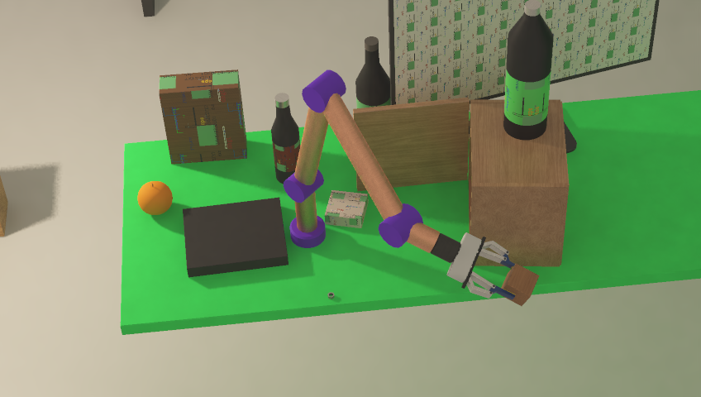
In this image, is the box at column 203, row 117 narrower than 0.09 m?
no

